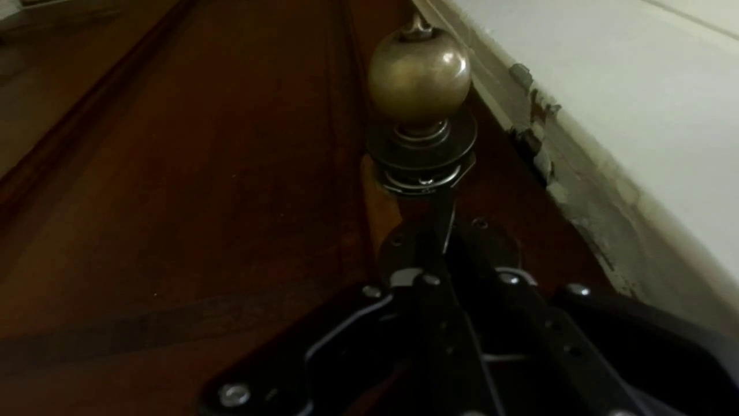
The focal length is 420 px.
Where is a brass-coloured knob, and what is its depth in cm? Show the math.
Position in the image: (419, 64)
Endpoints: (386, 116), (451, 35)
Size in the image = √((451 - 386)² + (116 - 35)²) = 104 px
Physical size ≈ 5.0 cm
Depth = focal length × physical size / size in the image = 420 × 5.0 / 104 = 20.2 cm
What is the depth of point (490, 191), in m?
0.232
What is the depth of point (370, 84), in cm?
21.8
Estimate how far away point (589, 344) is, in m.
0.092
